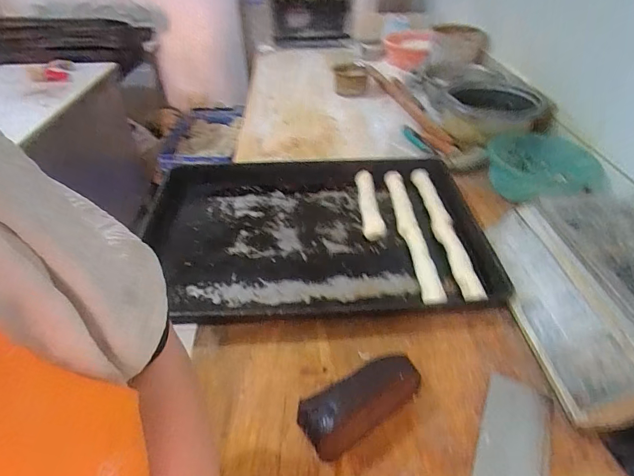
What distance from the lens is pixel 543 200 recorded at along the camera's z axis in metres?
0.699

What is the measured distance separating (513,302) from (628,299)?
138mm

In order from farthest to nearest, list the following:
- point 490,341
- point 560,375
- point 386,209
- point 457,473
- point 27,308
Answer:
point 386,209, point 490,341, point 560,375, point 457,473, point 27,308

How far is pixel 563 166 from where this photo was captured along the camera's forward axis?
0.936 m

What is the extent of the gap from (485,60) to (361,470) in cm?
171.7

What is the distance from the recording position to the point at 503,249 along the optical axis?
2.185 ft

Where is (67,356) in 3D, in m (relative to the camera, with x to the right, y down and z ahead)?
(-0.141, 0.067, 0.220)

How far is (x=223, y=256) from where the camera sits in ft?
2.418

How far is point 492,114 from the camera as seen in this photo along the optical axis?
3.976 feet

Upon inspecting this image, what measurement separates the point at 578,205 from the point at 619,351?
11.29 inches

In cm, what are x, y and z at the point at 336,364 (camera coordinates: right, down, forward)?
(2.8, 17.9, 54.6)

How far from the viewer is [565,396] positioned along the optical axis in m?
0.478

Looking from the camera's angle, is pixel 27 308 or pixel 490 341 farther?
pixel 490 341

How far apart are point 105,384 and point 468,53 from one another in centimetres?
193.8

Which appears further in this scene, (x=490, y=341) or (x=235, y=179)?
(x=235, y=179)

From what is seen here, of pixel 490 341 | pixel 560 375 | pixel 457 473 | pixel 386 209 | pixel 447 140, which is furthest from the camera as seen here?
pixel 447 140

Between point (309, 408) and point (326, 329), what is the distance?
0.457 ft

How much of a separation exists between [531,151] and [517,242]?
0.455m

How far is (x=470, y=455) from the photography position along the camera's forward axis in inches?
17.77

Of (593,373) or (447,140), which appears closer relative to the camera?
(593,373)

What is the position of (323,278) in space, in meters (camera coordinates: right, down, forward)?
(0.012, 0.072, 0.682)

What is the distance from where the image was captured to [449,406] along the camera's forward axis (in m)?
0.497

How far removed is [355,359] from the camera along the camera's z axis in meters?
0.549
